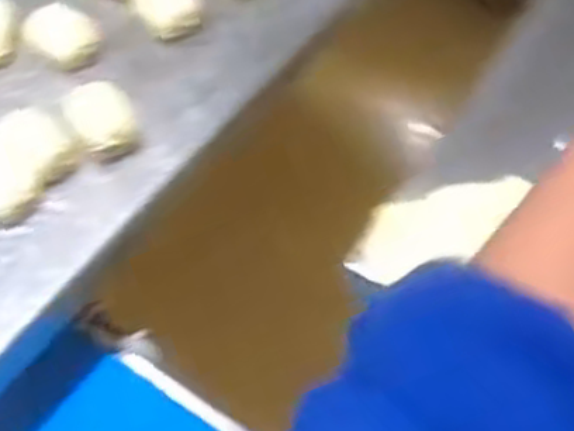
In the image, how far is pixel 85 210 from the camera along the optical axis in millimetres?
745

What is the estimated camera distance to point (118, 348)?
0.783m

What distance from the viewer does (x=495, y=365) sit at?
346mm

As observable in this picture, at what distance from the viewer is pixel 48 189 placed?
28.87 inches

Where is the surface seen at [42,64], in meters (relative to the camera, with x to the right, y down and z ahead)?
(-0.191, -0.119, 0.785)

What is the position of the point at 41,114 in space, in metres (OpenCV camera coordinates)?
(-0.185, -0.076, 0.753)

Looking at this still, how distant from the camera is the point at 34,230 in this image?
729mm

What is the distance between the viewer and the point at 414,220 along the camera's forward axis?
0.640 meters

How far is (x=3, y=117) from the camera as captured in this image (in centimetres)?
75.8

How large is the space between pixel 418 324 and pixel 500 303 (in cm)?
2.9

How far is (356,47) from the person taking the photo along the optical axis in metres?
1.749

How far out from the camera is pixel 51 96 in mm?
769

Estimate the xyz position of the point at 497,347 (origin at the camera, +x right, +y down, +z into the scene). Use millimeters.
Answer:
(69, 44, 349)
